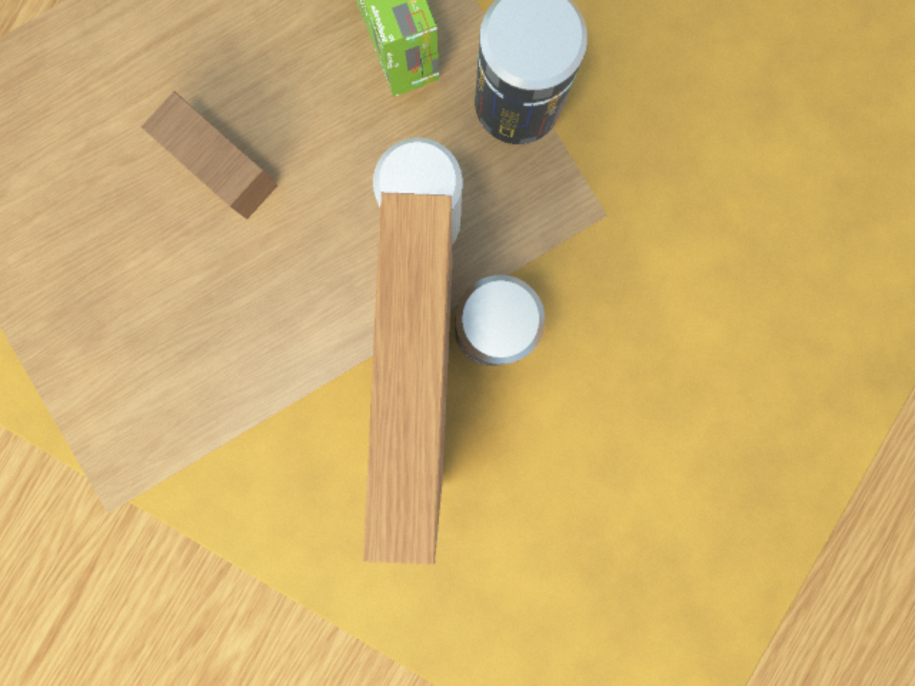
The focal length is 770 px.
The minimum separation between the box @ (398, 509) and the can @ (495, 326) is 0.4 cm.
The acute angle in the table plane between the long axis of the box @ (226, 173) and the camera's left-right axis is 42 deg.
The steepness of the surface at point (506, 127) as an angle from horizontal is 90 deg.
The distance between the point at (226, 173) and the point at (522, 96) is 21.3 cm.
